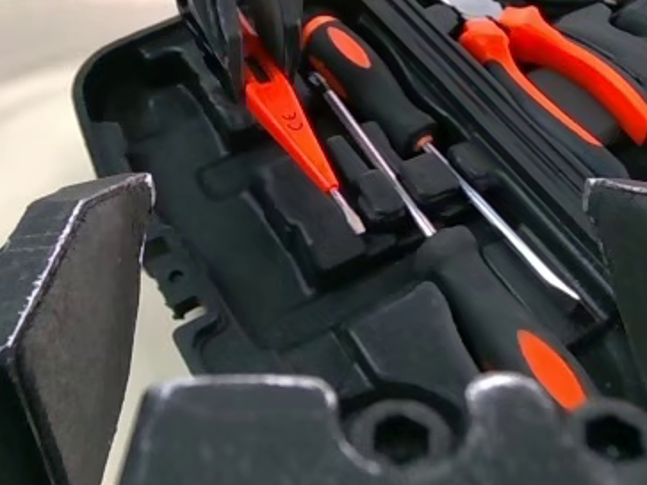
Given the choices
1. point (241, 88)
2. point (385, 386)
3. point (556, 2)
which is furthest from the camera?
point (556, 2)

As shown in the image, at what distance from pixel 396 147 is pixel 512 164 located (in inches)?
1.76

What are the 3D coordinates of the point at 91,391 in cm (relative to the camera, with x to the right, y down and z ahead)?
(-2.4, 1.5, 7.5)

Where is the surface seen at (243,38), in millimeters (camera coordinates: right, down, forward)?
(-32, -81, 275)

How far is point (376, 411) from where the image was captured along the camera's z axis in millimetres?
51

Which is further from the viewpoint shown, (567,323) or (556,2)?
(556,2)

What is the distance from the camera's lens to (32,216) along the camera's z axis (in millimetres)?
75

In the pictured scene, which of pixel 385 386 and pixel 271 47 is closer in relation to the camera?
pixel 385 386

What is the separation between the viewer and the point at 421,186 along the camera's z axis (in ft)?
0.849

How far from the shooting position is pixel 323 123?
0.954ft

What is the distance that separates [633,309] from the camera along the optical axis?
0.295 ft

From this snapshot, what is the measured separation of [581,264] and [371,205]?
75 mm

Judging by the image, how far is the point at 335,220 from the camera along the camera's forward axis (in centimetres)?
25.2

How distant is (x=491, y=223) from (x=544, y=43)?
0.095 metres

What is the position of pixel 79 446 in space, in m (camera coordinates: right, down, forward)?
(-0.024, 0.020, 0.071)

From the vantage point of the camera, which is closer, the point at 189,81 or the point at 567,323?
the point at 567,323

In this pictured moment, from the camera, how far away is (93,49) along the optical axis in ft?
1.096

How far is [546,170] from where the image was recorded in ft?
0.854

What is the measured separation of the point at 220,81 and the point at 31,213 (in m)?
0.214

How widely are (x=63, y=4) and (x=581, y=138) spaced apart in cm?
26.1

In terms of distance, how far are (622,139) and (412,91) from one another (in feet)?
0.286

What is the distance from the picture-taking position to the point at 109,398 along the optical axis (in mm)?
80

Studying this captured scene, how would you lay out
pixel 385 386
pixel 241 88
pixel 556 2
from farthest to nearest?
pixel 556 2 > pixel 241 88 > pixel 385 386
